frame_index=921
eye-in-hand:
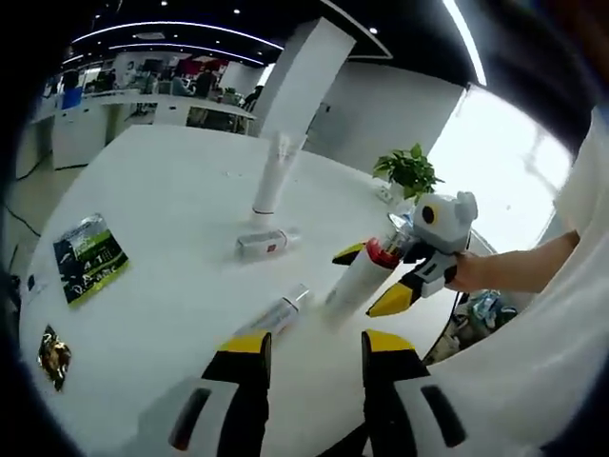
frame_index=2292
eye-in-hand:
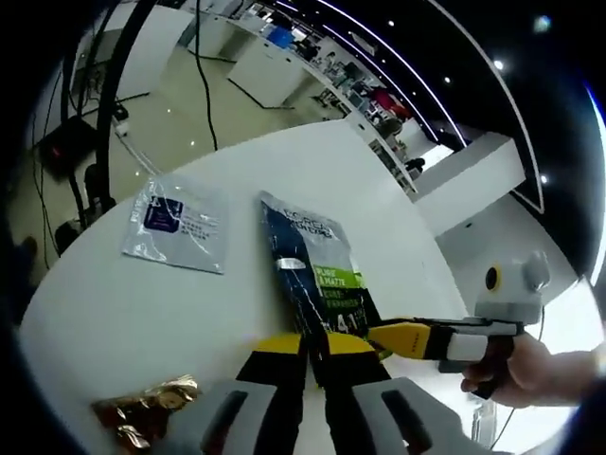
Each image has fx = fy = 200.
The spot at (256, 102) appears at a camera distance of 1972 mm.
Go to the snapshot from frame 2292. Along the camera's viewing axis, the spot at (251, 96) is 1908 mm out.
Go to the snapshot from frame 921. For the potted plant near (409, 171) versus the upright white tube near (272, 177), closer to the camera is the upright white tube.
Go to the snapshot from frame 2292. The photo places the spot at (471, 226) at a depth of 2749 mm.
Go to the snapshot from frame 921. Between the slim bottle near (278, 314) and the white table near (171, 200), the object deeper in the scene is the white table.
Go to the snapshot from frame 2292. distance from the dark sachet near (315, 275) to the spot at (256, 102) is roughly 2604 mm
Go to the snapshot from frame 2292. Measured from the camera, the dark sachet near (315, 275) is 148 mm away.
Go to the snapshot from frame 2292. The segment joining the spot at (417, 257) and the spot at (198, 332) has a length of 503 mm.
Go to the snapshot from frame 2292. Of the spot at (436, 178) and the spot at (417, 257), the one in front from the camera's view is the spot at (417, 257).
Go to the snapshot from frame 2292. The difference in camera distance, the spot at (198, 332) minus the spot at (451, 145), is -4108 mm.
